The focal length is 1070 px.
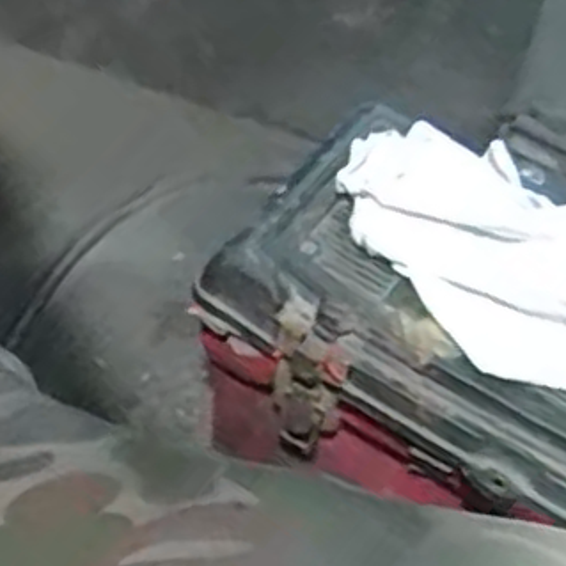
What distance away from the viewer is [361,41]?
1.115m

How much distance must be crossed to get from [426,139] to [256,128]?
32.2 cm

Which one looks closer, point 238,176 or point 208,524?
point 208,524

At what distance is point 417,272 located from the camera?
0.608 m

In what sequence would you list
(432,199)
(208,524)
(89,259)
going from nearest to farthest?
1. (208,524)
2. (432,199)
3. (89,259)

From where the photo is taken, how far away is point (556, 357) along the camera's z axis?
0.579 metres

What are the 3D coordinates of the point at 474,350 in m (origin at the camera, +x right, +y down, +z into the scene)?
(0.105, 0.037, 0.582)

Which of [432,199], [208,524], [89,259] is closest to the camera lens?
[208,524]

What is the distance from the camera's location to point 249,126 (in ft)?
3.197

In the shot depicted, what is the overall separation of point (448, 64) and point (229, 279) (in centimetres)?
60.4

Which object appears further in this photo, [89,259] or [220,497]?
[89,259]

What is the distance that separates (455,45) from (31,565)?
104.0 cm

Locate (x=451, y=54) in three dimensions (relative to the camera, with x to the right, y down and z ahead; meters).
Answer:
(0.179, -0.241, 1.160)

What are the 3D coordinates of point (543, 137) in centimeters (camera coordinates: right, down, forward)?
(24.7, -13.6, 102.6)

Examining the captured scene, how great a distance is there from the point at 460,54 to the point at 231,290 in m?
0.638

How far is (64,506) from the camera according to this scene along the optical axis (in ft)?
0.767

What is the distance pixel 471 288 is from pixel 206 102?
18.11 inches

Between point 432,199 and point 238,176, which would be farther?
point 238,176

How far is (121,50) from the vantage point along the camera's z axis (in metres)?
1.020

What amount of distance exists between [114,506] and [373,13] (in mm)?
953

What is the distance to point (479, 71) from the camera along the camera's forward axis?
44.31 inches

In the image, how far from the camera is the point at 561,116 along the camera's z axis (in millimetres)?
1114

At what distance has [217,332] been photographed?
64.5cm
